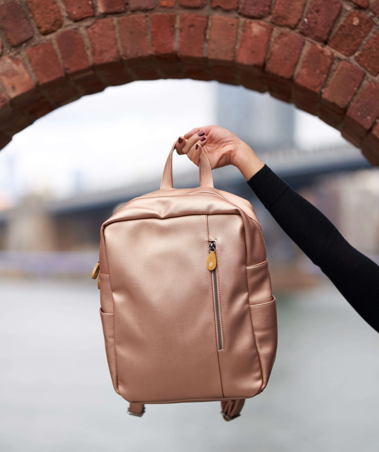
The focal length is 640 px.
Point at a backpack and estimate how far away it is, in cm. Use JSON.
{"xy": [187, 298], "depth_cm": 102.3}
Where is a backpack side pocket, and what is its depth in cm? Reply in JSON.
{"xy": [265, 335], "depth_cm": 104.6}
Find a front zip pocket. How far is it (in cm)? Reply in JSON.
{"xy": [215, 291], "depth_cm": 102.5}
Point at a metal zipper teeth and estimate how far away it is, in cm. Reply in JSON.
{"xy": [217, 310], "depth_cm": 102.2}
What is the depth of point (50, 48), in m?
1.238
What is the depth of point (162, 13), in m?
1.235
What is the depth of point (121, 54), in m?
1.237
